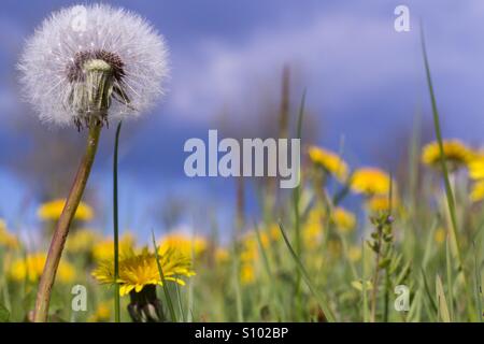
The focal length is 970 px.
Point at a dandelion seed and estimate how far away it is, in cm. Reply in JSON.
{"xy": [87, 90], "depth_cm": 29.6}
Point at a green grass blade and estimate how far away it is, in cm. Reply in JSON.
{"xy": [442, 151], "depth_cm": 35.1}
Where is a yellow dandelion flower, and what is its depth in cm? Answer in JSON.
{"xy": [144, 270], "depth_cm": 36.0}
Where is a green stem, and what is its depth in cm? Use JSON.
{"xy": [115, 225], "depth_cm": 30.4}
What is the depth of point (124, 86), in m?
0.306
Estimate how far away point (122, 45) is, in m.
0.305
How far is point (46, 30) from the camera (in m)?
0.315
